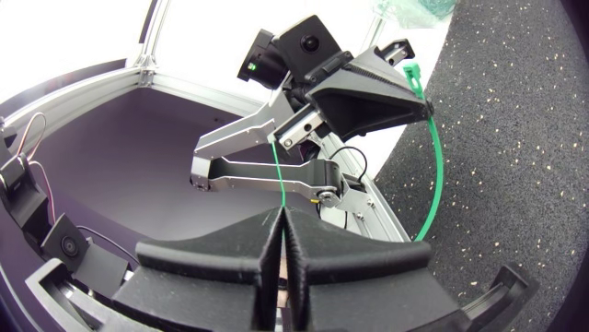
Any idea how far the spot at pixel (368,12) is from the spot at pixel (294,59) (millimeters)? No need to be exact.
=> 698
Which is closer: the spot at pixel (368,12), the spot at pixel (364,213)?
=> spot at pixel (364,213)
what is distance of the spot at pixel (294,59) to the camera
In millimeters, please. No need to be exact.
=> 169
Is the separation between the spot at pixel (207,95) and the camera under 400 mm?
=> Nope.
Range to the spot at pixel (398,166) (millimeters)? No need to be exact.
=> 392
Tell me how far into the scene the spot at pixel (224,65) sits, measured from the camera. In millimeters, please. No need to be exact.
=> 676
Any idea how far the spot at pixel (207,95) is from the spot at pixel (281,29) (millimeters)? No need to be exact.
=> 345
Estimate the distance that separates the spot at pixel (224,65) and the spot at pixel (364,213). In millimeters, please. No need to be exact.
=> 645
